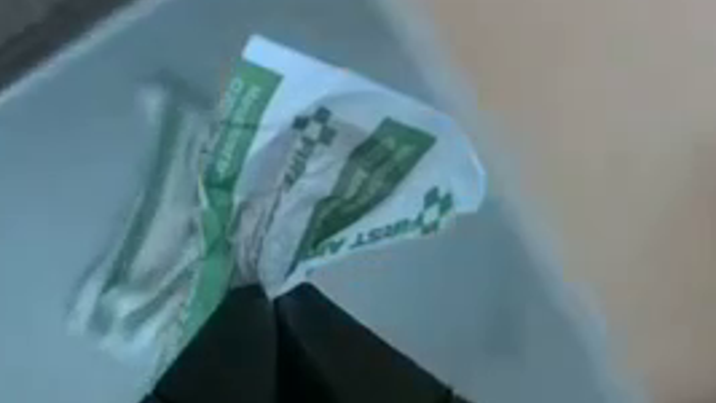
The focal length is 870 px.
<question>How far into the scene is the surface at (400,9), counting from the camera?</question>
<answer>22.6 centimeters</answer>
<question>please estimate depth for the surface at (309,173)</question>
<answer>11.2 centimeters</answer>
<question>How far does the surface at (679,270) lie from the point of view of this shot?</question>
<answer>25.0 centimeters</answer>
<question>The surface at (213,369) or the surface at (510,294): which one is nearer the camera?</question>
<answer>the surface at (213,369)</answer>
<question>Is distance camera to the surface at (486,81) smaller than 50 centimeters? Return a boolean.</question>
<answer>true</answer>
<question>Estimate how far from the lens the surface at (162,213) is.</question>
<answer>24.4 centimeters</answer>
